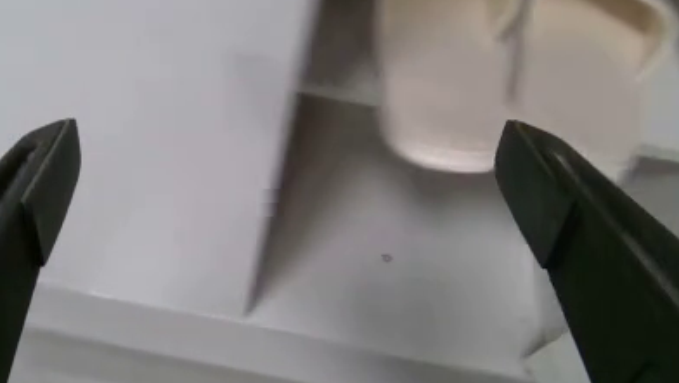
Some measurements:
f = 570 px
Give an estimate of the distance between the spot at pixel (87,101) and the spot at pixel (11,122). Use cm. Return JSON.

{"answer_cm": 5.7}

Give an estimate of the distance between the spot at pixel (219,2) and the spot at pixel (170,64). Use cm. Return JSON.

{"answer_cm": 4.0}

Give an estimate of the distance between the spot at pixel (167,64) and the spot at pixel (90,345). Use cm. Return JSON.

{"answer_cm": 38.7}

Depth estimate for the spot at pixel (11,122), please. Use cm. Return JSON.

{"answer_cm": 26.4}

Which would the camera see as farther away: the spot at pixel (219,2) or the spot at pixel (97,148)? Return JSON.

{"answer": "spot at pixel (97,148)"}

What depth does the camera see the spot at pixel (90,345) at, in cm? Return JSON.

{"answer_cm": 50.8}

Is the spot at pixel (87,101) less than 12 centimetres out from the lens? Return JSON.

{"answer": false}

From the camera, how far is the spot at pixel (170,64), in cm? Return JSON.

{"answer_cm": 21.7}

